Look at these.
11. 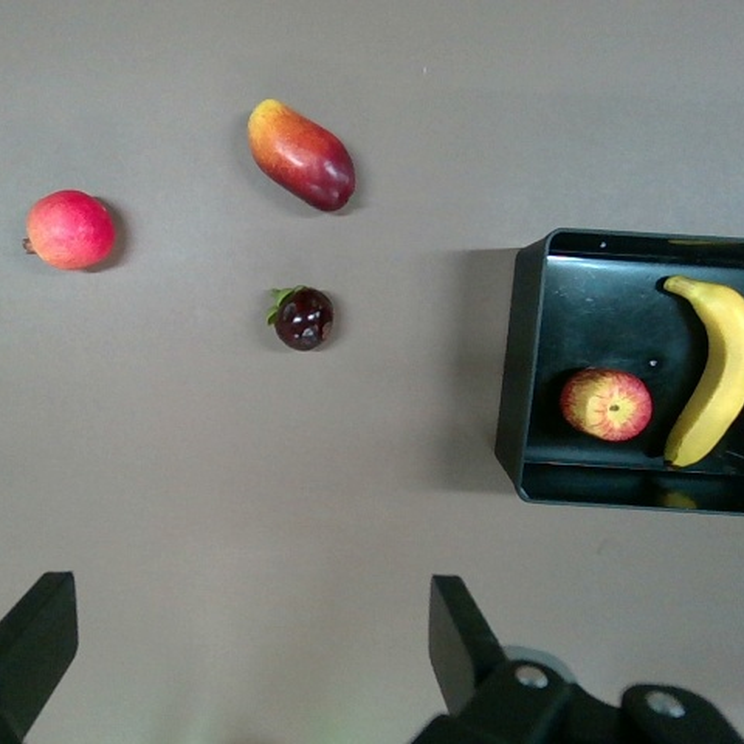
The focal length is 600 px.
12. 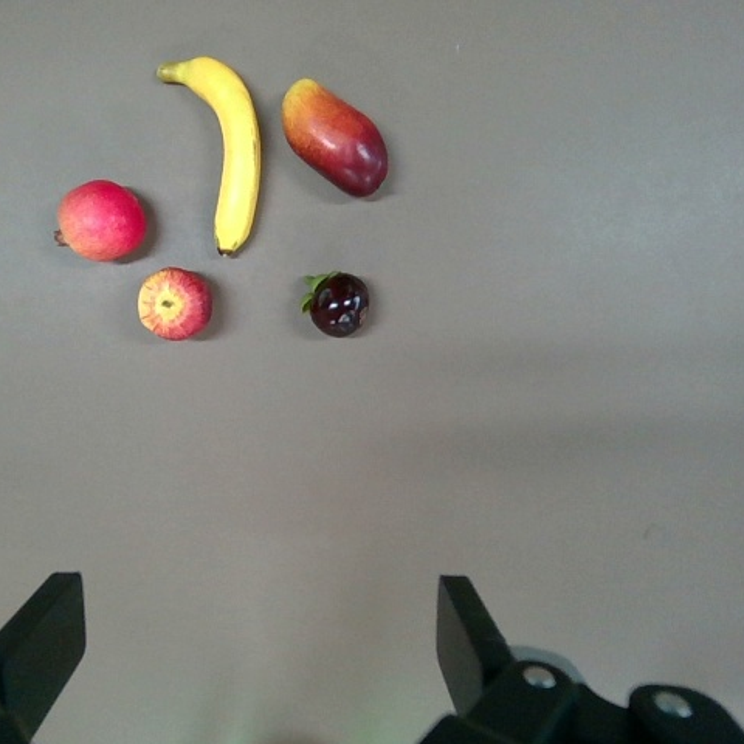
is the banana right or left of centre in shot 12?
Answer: left
